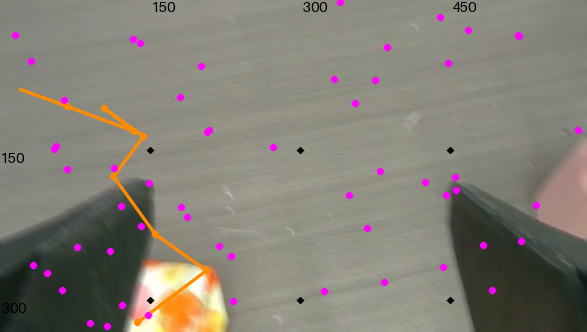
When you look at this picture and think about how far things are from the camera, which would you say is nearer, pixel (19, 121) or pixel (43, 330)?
Pixel (43, 330).

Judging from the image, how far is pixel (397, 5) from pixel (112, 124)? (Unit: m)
About 0.329 metres.

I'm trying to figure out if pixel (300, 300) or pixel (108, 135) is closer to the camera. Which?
Pixel (300, 300).

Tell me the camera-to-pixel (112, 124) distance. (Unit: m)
About 0.500 metres.

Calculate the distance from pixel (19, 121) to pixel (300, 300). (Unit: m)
About 0.330 metres.

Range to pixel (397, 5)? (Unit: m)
About 0.557 metres.

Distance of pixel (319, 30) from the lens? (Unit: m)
About 0.545 metres.

